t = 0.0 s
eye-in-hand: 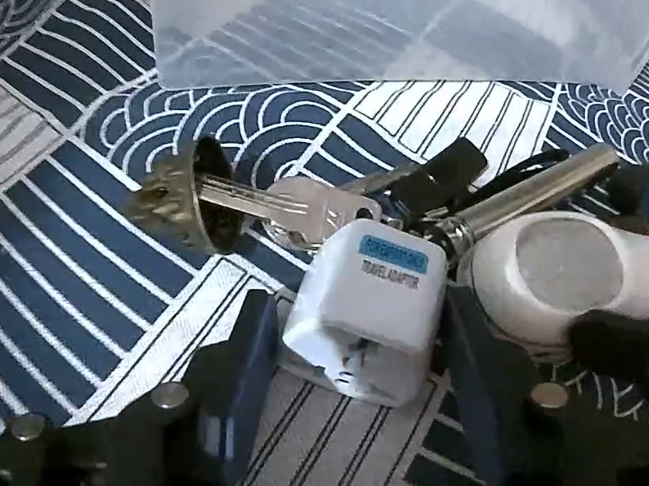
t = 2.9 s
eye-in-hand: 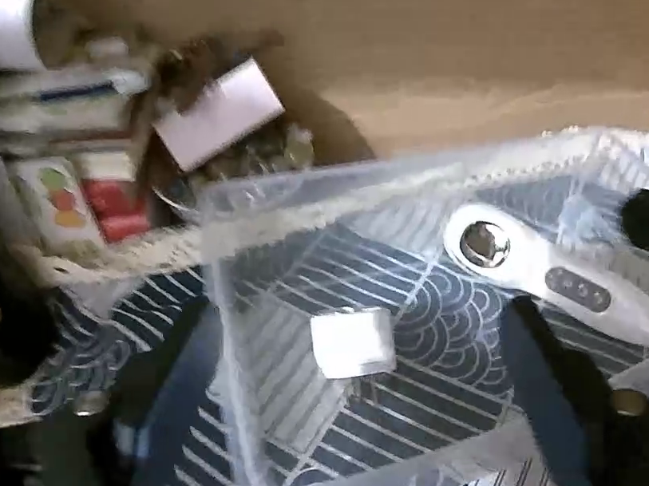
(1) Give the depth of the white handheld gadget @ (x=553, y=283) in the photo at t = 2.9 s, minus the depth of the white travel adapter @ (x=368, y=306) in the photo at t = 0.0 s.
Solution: 16.4 cm.
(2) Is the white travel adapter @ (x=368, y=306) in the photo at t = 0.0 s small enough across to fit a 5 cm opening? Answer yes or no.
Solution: Yes.
